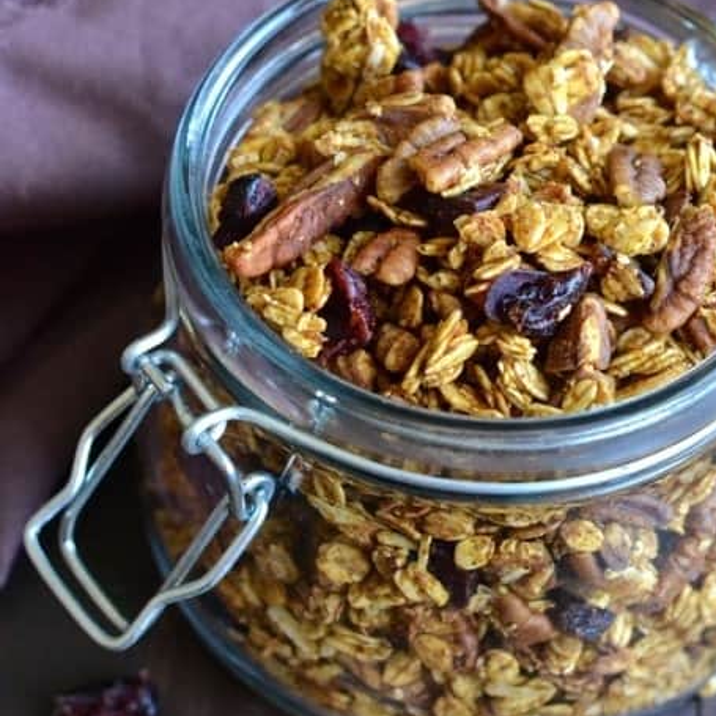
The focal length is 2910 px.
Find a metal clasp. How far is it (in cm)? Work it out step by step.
Position in the image: (98, 461)
Edge pixels: (98, 644), (173, 323)
Size in the image = √((173 - 98)² + (644 - 323)²) = 330 px
Real size ≈ 5.1 cm
Distance from the camera = focal length × real size / size in the image = 2910 × 5.1 / 330 = 45.0 cm
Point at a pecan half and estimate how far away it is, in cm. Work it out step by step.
Position in the image: (306, 216)
Edge pixels: (235, 273), (376, 158)
Size in the image = √((376 - 235)² + (273 - 158)²) = 182 px
Real size ≈ 2.8 cm
Distance from the camera = focal length × real size / size in the image = 2910 × 2.8 / 182 = 44.8 cm
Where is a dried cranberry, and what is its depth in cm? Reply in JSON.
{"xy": [106, 712], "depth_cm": 48.9}
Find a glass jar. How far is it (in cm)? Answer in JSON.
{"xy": [442, 499], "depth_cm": 43.7}
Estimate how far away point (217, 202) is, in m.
0.47
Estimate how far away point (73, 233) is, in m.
0.54
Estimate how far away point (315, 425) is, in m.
0.44
